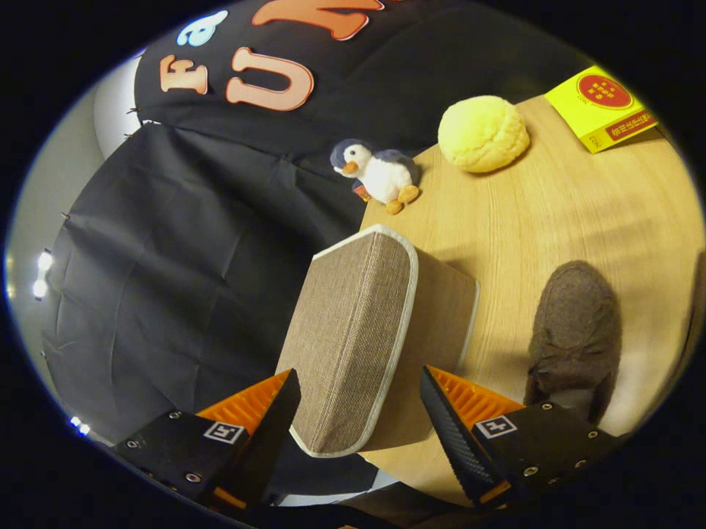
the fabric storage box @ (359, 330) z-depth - 7.6 inches.
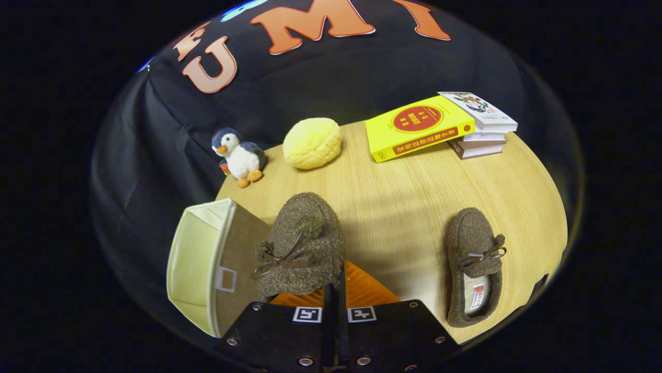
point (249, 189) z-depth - 20.1 inches.
